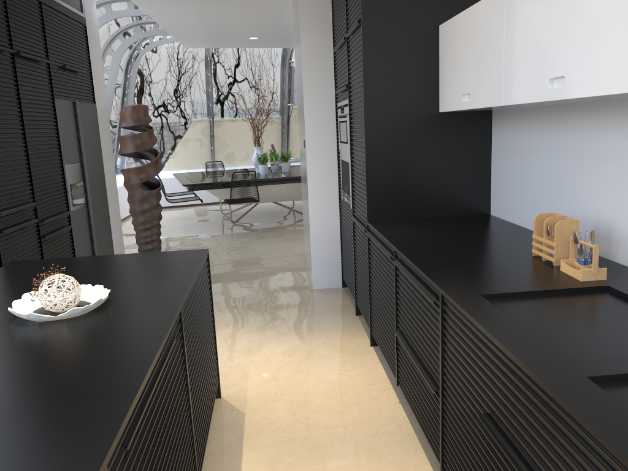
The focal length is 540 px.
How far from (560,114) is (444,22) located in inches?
37.8

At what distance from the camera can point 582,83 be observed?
1.85m

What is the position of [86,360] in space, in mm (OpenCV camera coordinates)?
(-633, 348, 1515)

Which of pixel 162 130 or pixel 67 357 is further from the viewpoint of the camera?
pixel 162 130

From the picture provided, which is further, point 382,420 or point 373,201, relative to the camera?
point 373,201

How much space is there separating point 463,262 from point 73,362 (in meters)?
1.60

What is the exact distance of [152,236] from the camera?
671cm

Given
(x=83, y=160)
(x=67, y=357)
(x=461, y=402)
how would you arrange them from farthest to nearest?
1. (x=83, y=160)
2. (x=461, y=402)
3. (x=67, y=357)

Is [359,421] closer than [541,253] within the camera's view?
No

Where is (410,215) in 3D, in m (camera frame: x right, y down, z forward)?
(0.62, -0.13, 3.51)

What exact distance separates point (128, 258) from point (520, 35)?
2096mm

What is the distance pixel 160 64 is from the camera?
10381 mm

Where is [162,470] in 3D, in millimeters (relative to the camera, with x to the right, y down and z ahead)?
(-435, 673, 1557)

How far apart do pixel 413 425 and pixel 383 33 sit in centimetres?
224

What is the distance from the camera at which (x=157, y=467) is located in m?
1.48

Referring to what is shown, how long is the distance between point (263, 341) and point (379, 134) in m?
1.64

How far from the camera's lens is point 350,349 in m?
3.63

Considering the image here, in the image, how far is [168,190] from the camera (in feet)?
35.7

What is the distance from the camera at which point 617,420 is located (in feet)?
3.59

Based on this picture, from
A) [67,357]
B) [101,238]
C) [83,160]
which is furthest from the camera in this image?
[101,238]

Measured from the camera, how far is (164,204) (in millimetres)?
10900

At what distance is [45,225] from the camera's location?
13.8 ft

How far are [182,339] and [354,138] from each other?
2.28m
